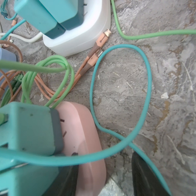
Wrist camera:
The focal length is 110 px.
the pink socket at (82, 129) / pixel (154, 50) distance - 10.4 cm
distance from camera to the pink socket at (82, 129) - 10.1 cm
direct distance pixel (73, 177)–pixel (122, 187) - 5.8 cm
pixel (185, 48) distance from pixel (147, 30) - 4.3 cm
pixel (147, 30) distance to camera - 11.9 cm
